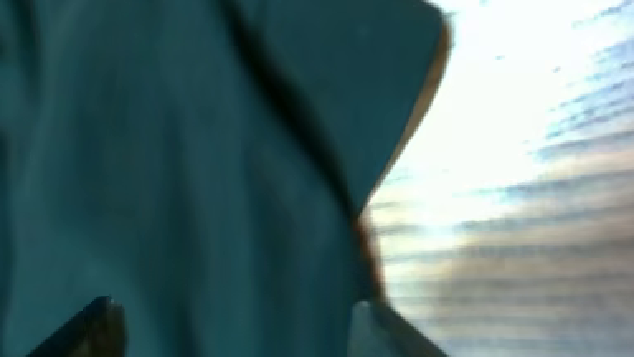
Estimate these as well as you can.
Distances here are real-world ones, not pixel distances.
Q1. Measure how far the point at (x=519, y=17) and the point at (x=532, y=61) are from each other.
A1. 14 millimeters.

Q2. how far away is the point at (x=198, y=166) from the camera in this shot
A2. 201 millimeters.

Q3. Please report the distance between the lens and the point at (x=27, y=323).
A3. 246 millimeters.

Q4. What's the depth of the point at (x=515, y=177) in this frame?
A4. 172 millimeters.

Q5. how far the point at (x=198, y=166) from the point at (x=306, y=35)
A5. 63 millimeters.

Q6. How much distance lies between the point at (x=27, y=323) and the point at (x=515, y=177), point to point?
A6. 223 millimeters.

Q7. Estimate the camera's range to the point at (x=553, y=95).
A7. 166 millimeters.

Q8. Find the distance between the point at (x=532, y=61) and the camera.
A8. 167 millimeters.

